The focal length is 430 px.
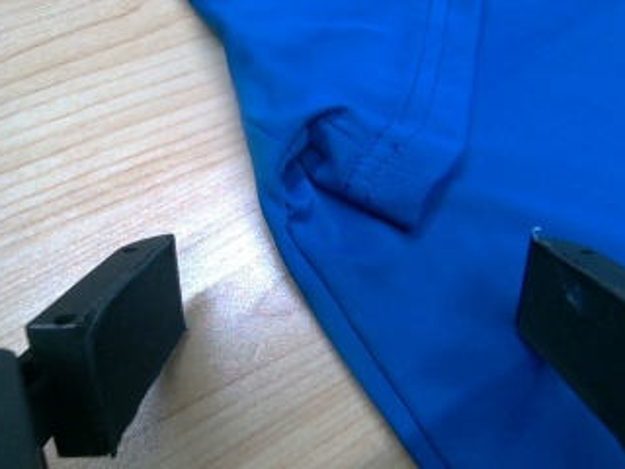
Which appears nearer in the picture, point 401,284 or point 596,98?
point 401,284

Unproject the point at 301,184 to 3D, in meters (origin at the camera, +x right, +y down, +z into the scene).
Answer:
(-0.003, -0.014, 0.117)

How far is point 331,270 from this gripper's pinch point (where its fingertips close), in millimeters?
8

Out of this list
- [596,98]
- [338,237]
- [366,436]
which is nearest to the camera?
[366,436]

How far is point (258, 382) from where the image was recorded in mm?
96

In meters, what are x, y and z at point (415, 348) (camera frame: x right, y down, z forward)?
(0.024, 0.027, 0.099)

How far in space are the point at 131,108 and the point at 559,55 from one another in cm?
14.6

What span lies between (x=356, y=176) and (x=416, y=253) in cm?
2.6

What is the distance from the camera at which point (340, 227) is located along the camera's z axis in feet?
0.37

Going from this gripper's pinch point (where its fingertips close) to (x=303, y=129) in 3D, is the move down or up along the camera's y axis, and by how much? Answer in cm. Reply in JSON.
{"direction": "up", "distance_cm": 3.7}

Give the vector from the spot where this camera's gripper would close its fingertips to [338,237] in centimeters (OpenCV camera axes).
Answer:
(-0.2, -0.7, -0.1)

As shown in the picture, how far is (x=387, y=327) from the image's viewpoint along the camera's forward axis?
0.10 metres

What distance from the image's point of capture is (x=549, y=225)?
0.365 ft

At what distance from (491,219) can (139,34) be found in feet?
0.44

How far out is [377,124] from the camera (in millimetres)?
120

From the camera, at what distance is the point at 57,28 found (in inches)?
5.97

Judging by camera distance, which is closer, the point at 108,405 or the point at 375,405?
the point at 108,405

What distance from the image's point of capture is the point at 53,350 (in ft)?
0.20

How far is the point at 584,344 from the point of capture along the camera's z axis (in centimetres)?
7.1

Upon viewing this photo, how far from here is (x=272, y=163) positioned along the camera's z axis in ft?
0.38

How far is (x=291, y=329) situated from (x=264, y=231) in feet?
0.09

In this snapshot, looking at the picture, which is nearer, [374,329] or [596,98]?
[374,329]

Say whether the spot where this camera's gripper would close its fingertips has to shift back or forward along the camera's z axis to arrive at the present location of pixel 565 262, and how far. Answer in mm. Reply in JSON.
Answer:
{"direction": "back", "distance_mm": 39}

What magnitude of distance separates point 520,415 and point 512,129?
84 mm

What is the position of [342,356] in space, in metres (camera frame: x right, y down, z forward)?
(0.007, 0.028, 0.098)

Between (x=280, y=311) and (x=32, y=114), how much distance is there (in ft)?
0.34

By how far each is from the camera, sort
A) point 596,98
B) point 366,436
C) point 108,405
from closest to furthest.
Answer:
point 108,405, point 366,436, point 596,98
